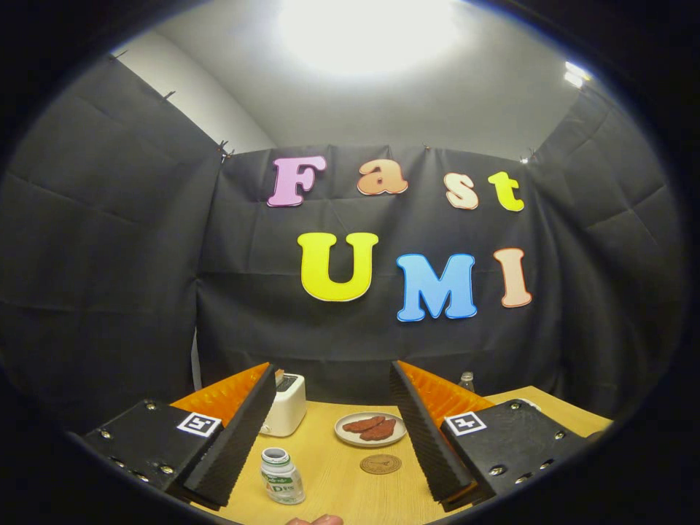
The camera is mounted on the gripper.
**Question:** Estimate the camera's range to the white toaster at (x=286, y=403). Roughly is fine.
**Answer:** 0.46 m

**Question:** Measure the straight-line distance from the plate at (x=370, y=429) to the white toaster at (x=286, y=403). Roughly is fine.
**Answer:** 0.26 m

**Question:** What's the camera depth reading for the spot at pixel (x=327, y=159)? Roughly is fine.
**Answer:** 0.98 m

**Question:** Estimate the distance that separates the spot at pixel (x=424, y=120) and the spot at pixel (x=252, y=251). Roughly is fine.
**Answer:** 1.65 m

**Question:** Distance between the spot at pixel (x=327, y=159) and the spot at pixel (x=254, y=110) please
Roughly is fine.
**Answer:** 1.09 m

**Question:** Checking: how far is the spot at pixel (x=415, y=98) from the spot at pixel (x=418, y=255)? Roughly is fine.
**Answer:** 1.39 m

